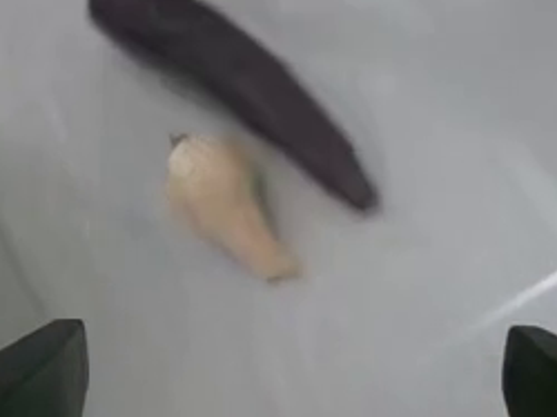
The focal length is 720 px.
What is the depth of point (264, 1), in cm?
33.4
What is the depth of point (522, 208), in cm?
26.5
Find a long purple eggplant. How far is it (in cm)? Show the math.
Pixel: (159, 21)
Opposite edges: (225, 105), (265, 49)
Size in the image = sqrt((265 - 225)^2 + (105 - 49)^2) = 69 px
Real size ≈ 2.8 cm
Distance = focal length * real size / size in the image = 720 * 2.8 / 69 = 29.2 cm
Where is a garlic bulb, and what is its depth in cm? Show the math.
Pixel: (215, 201)
Opposite edges: (189, 137), (249, 269)
Size in the image = sqrt((249 - 189)^2 + (269 - 137)^2) = 145 px
Real size ≈ 5.8 cm
Distance = focal length * real size / size in the image = 720 * 5.8 / 145 = 28.8 cm
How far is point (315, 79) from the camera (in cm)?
31.3
